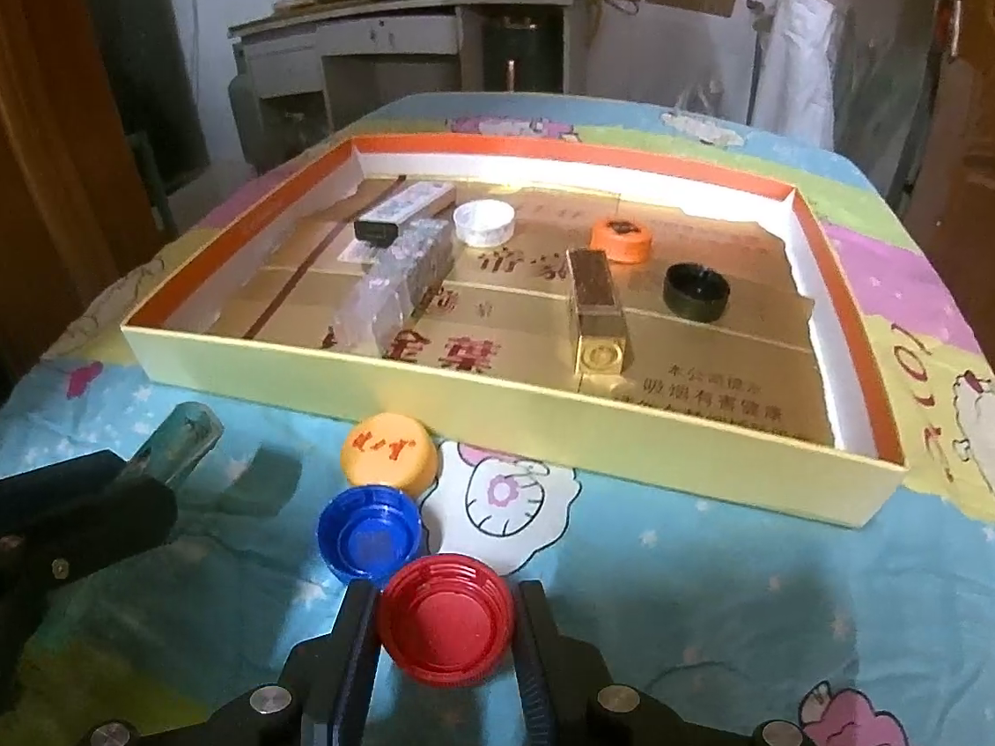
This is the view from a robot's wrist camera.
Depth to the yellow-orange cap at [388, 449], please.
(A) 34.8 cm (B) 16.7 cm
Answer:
(B) 16.7 cm
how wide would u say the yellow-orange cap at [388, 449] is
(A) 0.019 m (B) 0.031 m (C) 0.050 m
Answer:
(B) 0.031 m
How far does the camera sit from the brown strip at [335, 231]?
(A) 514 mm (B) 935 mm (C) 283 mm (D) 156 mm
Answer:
(C) 283 mm
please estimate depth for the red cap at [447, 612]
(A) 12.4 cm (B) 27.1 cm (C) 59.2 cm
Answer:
(A) 12.4 cm
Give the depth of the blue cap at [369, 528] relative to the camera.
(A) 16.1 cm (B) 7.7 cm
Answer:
(A) 16.1 cm
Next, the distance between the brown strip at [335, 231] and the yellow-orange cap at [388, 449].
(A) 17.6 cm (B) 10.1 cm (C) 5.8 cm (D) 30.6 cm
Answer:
(A) 17.6 cm
